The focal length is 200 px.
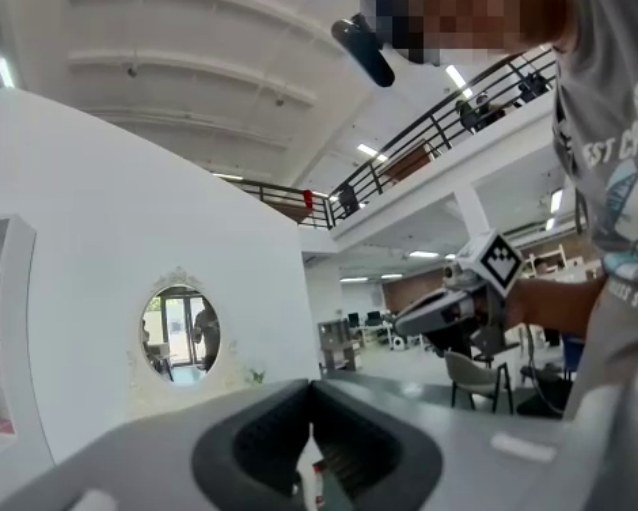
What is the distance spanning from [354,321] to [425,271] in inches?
115.82

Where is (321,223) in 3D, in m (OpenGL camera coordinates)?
(0.048, 0.712, -4.553)

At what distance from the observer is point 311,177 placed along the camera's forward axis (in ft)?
22.232

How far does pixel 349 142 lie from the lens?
18.324 ft

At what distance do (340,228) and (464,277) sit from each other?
3.841 metres

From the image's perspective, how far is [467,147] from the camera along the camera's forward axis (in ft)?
6.945

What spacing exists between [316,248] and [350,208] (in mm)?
1182

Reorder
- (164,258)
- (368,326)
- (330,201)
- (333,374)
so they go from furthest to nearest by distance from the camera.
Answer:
(368,326) > (330,201) > (333,374) > (164,258)

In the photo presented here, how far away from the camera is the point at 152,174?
1185mm

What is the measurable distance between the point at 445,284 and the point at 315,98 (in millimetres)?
6253

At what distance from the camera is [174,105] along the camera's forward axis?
4012 mm

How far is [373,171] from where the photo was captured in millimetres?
3660

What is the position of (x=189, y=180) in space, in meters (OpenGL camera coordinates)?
(-0.949, 0.585, -1.330)

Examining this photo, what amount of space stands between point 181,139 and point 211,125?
1.099 m

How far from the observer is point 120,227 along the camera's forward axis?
3.163 feet

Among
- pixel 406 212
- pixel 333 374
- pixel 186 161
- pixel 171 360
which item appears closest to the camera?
pixel 171 360

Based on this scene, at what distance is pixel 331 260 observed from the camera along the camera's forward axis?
4807 millimetres

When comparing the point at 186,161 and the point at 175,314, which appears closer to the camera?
the point at 175,314

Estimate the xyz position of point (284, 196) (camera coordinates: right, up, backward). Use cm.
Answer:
(-73.1, 128.2, -432.1)

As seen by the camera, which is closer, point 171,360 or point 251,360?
point 171,360

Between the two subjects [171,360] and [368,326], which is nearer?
[171,360]

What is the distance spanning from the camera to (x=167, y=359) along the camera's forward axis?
89.3cm

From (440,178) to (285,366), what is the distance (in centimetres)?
285.9
